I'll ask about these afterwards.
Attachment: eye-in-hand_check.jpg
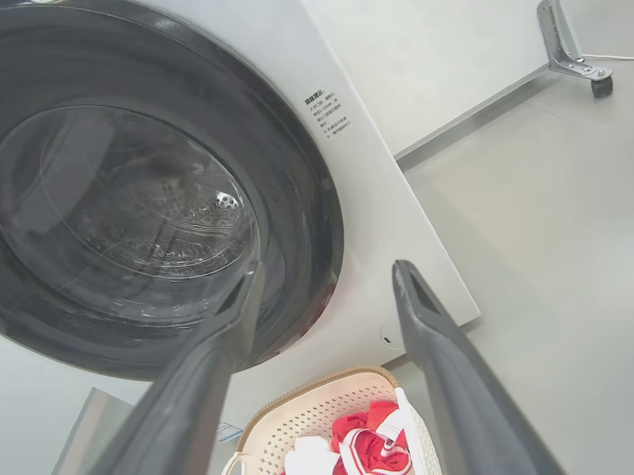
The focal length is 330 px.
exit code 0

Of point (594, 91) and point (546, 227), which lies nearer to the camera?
The nearer to the camera, of point (594, 91) and point (546, 227), is point (546, 227).
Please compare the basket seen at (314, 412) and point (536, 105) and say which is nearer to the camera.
Comparing the basket seen at (314, 412) with point (536, 105), the nearer to the camera is the basket seen at (314, 412).
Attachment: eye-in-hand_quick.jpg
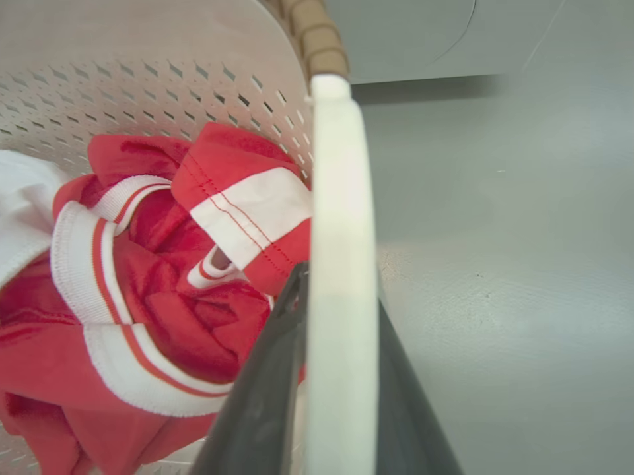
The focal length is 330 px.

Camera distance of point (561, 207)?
The camera sees point (561, 207) at a depth of 0.224 m.
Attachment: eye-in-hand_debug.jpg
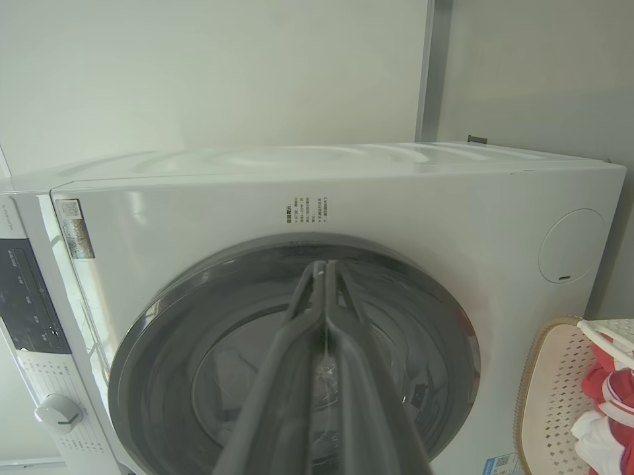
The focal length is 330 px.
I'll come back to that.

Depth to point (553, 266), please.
By my estimate, point (553, 266) is 0.423 m from the camera.
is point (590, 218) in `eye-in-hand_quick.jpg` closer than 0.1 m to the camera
No
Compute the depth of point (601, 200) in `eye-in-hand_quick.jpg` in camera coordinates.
From the lens, point (601, 200) in `eye-in-hand_quick.jpg` is about 0.217 m away.
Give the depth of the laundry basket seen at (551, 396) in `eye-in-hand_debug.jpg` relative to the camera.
The distance from the camera to the laundry basket seen at (551, 396) in `eye-in-hand_debug.jpg` is 0.439 m.
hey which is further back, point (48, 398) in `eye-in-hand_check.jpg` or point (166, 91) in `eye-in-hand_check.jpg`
Of point (48, 398) in `eye-in-hand_check.jpg` and point (166, 91) in `eye-in-hand_check.jpg`, the more remote from the camera is point (48, 398) in `eye-in-hand_check.jpg`.
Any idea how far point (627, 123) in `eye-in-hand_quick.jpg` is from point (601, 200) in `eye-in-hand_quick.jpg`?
A string stretched from point (627, 123) in `eye-in-hand_quick.jpg` to point (601, 200) in `eye-in-hand_quick.jpg` would measure 0.065 m.
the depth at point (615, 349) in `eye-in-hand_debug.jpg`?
The camera sees point (615, 349) in `eye-in-hand_debug.jpg` at a depth of 0.304 m.
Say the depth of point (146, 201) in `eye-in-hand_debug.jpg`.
In camera coordinates, point (146, 201) in `eye-in-hand_debug.jpg` has a depth of 0.363 m.
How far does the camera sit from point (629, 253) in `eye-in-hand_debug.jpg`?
Along the camera's viewing axis, point (629, 253) in `eye-in-hand_debug.jpg` is 0.410 m out.
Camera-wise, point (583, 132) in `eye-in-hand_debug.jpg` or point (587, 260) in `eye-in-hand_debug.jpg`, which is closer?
Depth-wise, of point (583, 132) in `eye-in-hand_debug.jpg` and point (587, 260) in `eye-in-hand_debug.jpg`, the nearer is point (587, 260) in `eye-in-hand_debug.jpg`.
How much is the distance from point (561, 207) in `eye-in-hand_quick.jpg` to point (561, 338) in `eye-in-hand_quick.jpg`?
The real-world distance between point (561, 207) in `eye-in-hand_quick.jpg` and point (561, 338) in `eye-in-hand_quick.jpg` is approximately 0.094 m.
